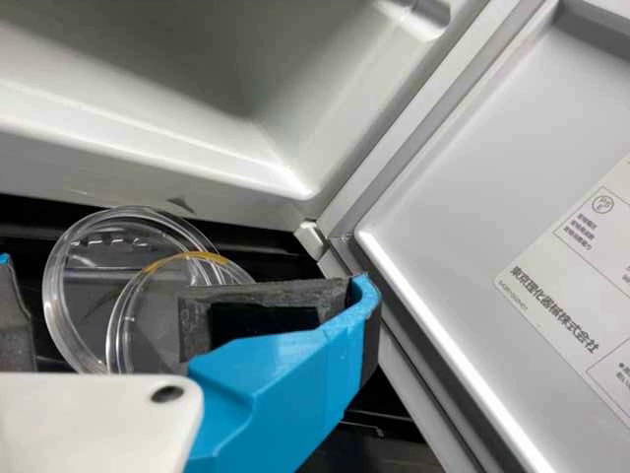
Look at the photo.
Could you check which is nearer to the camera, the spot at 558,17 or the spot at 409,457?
The closer one is the spot at 558,17.
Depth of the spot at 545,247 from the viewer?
About 22.0 centimetres from the camera.
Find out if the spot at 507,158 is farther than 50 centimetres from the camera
No
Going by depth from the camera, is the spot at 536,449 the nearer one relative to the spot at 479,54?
Yes
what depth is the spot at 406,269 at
Estimated at 27.7 centimetres.
